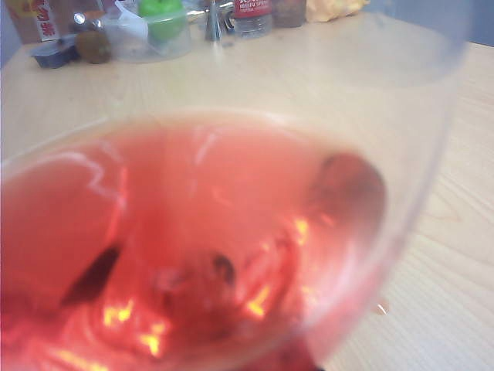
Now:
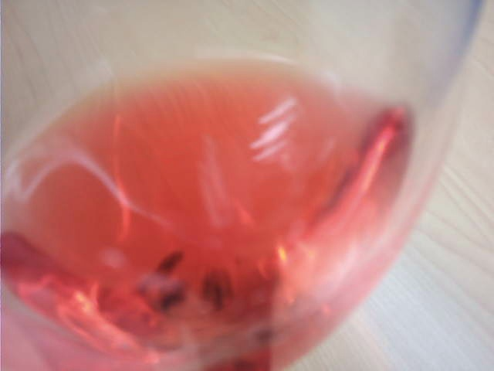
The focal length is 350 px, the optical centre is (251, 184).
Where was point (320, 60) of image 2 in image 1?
[369, 137]
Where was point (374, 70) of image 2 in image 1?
[427, 142]
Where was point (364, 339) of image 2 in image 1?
out of view
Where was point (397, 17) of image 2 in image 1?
[452, 101]
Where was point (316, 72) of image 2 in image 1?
[364, 145]
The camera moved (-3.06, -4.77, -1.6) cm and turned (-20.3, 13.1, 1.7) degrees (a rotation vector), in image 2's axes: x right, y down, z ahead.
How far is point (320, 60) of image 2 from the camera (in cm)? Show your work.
In image 1: (369, 137)
Lens distortion: small
Corrected for the turn = (369, 137) rotated by (20.3, -13.1, -1.7) degrees = (289, 1)
Disparity in y = 1 - 60 = -59 px
Pixels from centre = 1 - 184 = -183 px
Depth = (focal length × move down - pixels from centre × move ahead) / disparity = (350 × (-4.77) - (-183) × (-1.6)) / (-59) = (-1669.5 - 292.8) / (-59) = -1962.3 / (-59) = 33.3 cm
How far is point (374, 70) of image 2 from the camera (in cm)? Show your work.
In image 1: (427, 142)
Lens distortion: small
Corrected for the turn = (427, 142) rotated by (20.3, -13.1, -1.7) degrees = (345, 10)
Disparity in y = 10 - 70 = -60 px
Pixels from centre = 10 - 184 = -174 px
Depth = (focal length × move down - pixels from centre × move ahead) / disparity = (350 × (-4.77) - (-174) × (-1.6)) / (-60) = (-1669.5 - 278.4) / (-60) = -1947.9 / (-60) = 32.5 cm
